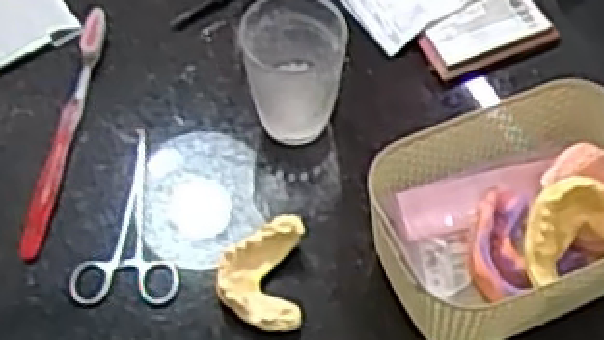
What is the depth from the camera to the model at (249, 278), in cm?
65.6
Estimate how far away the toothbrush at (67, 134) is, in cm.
72.8
